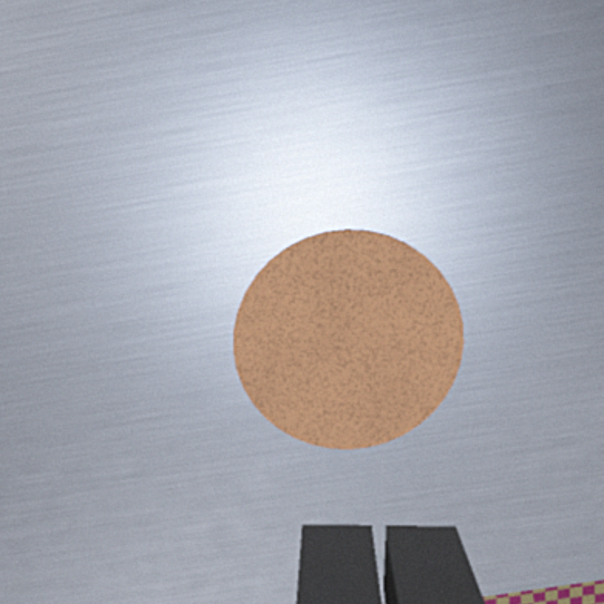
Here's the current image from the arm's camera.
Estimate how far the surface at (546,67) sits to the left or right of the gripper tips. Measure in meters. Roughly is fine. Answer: For the surface at (546,67): 0.07 m right.
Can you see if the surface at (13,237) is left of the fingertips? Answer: Yes
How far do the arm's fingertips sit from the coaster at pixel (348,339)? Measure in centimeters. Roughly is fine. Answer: Estimated at 14 cm.
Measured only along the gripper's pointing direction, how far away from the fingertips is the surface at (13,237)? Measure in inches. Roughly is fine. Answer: I'd say 6 in.
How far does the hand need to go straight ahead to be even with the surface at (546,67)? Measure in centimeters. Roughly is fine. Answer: Looks like 14 cm.
